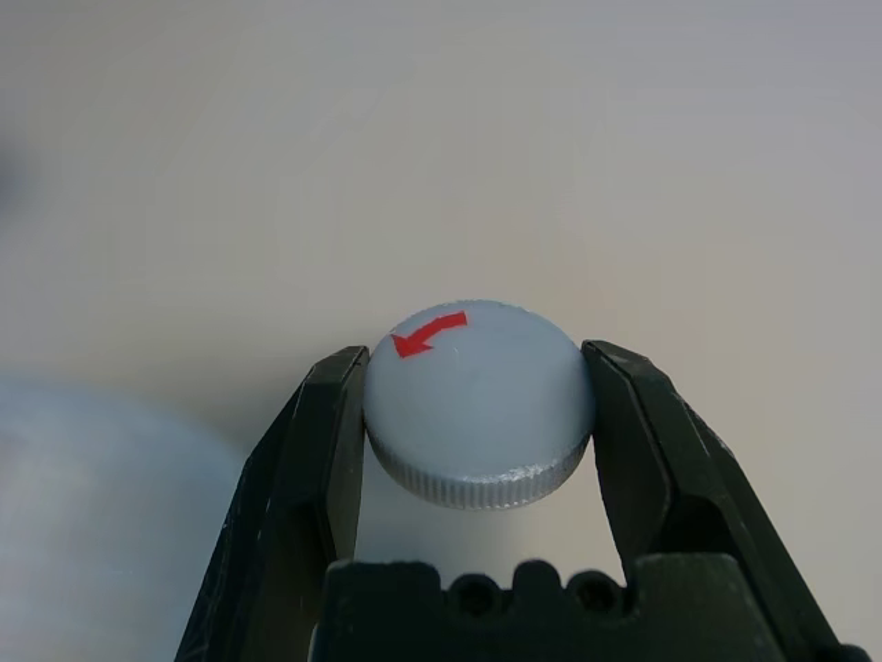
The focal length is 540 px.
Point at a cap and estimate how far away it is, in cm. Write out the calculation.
Location: (478, 400)
Opposite edges: (364, 405), (591, 405)
Span in pixels = 591 - 364 = 227 px
Real span ≈ 4.7 cm
Distance = focal length · real span / span in pixels = 540 · 4.7 / 227 = 11.2 cm
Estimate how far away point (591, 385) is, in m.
0.118
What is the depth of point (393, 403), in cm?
11.2
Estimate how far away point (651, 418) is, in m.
0.091
